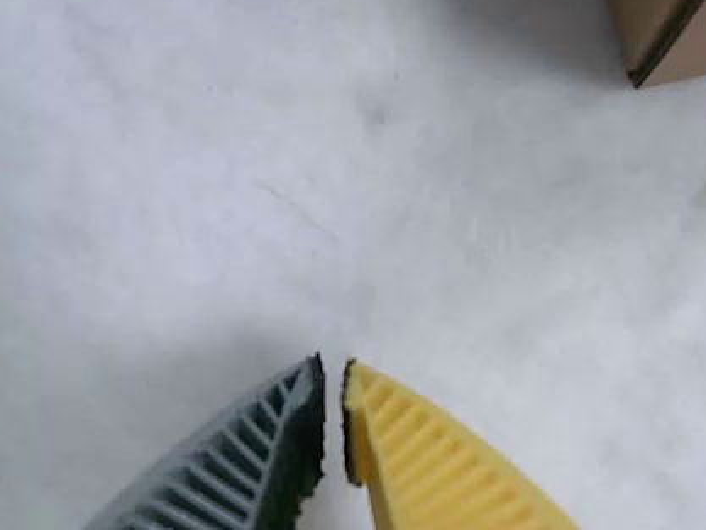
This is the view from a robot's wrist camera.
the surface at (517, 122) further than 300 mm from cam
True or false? false
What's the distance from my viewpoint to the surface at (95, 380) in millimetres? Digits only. 170
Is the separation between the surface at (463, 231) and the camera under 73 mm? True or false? false
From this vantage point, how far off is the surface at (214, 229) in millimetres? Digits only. 170
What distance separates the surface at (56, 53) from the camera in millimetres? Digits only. 184
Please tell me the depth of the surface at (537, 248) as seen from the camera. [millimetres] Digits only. 156
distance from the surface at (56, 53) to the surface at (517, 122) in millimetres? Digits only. 109
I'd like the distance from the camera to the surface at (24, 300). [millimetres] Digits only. 176
